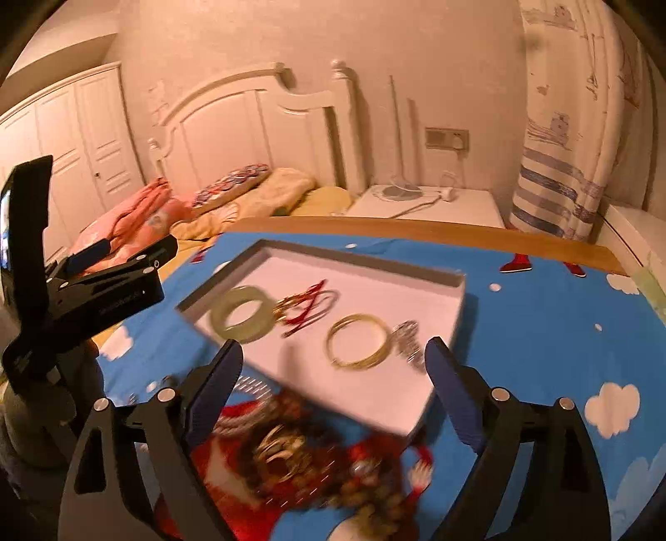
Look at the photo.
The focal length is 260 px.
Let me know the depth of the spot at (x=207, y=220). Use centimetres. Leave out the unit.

91.0

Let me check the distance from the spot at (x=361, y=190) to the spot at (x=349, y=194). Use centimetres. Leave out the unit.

8.7

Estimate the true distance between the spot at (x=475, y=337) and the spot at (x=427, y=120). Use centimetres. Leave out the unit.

90.6

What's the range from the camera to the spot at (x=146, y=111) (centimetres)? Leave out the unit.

125.2

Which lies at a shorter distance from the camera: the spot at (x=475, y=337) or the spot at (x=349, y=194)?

spot at (x=475, y=337)

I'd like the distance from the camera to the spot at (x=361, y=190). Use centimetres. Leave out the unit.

104.8

